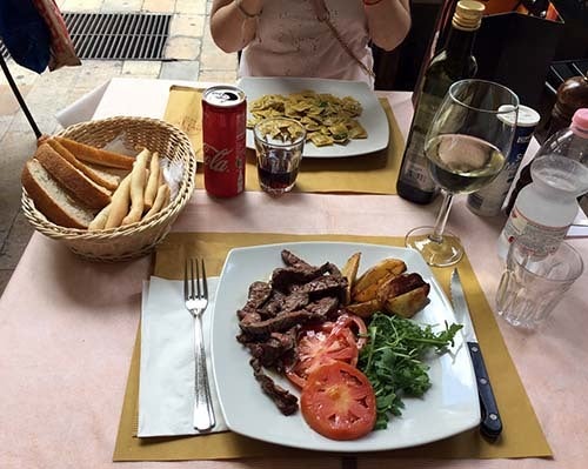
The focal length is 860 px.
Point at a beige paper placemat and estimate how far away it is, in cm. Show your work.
Location: (236, 444)
Opposite edges: (134, 349), (526, 395)
Span in pixels = √((526 - 134)² + (395 - 349)²) = 395 px
True span ≈ 37.6 cm
Distance = focal length × true span / span in pixels = 860 × 37.6 / 395 = 81.9 cm
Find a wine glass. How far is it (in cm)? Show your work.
Location: (463, 156)
Opposite edges: (428, 262), (489, 81)
Span in pixels = √((489 - 428)² + (262 - 81)²) = 191 px
True span ≈ 21.0 cm
Distance = focal length × true span / span in pixels = 860 × 21.0 / 191 = 94.6 cm
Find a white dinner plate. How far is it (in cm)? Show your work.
Location: (294, 430)
Opposite edges: (214, 322), (478, 402)
Span in pixels = √((478 - 214)² + (402 - 322)²) = 276 px
True span ≈ 26.3 cm
Distance = focal length × true span / span in pixels = 860 × 26.3 / 276 = 81.9 cm
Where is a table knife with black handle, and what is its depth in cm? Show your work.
Location: (478, 362)
Opposite edges: (453, 270), (495, 439)
Span in pixels = √((495 - 453)² + (439 - 270)²) = 174 px
True span ≈ 16.9 cm
Distance = focal length × true span / span in pixels = 860 × 16.9 / 174 = 83.5 cm
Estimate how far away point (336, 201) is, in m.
1.07
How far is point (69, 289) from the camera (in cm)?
92.1
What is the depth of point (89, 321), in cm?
88.9
